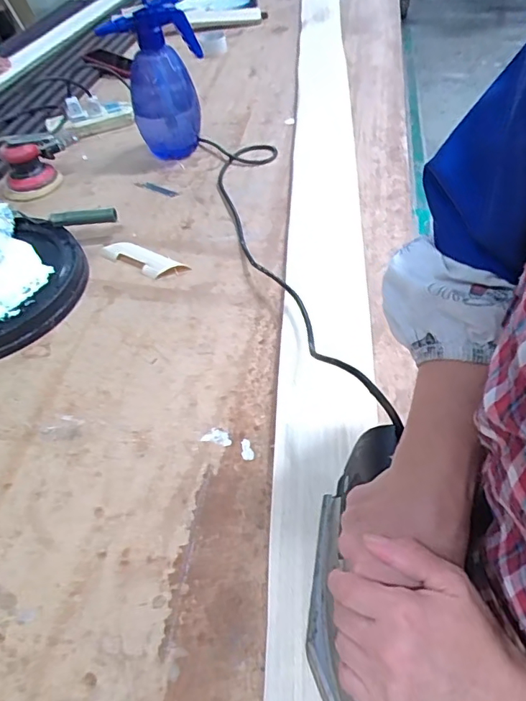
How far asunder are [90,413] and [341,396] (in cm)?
30.5

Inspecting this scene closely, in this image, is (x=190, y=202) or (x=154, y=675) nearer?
(x=154, y=675)

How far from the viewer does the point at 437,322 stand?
12.78 inches

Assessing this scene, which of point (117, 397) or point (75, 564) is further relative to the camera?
point (117, 397)

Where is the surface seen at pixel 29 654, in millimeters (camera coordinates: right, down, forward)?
(-205, 268, 442)

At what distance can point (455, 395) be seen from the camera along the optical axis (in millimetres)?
316

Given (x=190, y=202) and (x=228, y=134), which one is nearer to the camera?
(x=190, y=202)

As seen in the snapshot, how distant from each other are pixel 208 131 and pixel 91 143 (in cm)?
26.4

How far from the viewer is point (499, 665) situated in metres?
0.269

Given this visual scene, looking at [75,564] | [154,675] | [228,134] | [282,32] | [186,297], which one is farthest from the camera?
[282,32]

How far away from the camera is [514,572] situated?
0.252m

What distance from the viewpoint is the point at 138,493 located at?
21.18 inches

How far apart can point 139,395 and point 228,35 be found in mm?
1277

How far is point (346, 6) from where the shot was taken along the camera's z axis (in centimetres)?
158.0

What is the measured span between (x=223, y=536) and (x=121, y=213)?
2.105 ft

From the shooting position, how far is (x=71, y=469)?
1.849ft

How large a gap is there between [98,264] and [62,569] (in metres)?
0.483

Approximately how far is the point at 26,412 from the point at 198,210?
46.5 cm

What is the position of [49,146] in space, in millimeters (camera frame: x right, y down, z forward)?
(-411, -393, 965)

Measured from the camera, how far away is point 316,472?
1.715 feet

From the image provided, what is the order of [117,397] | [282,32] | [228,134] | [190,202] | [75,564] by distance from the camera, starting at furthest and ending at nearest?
[282,32] > [228,134] > [190,202] > [117,397] > [75,564]

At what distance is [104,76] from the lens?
124.4 cm

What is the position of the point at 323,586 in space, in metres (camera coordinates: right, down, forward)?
(0.052, 0.201, 0.428)
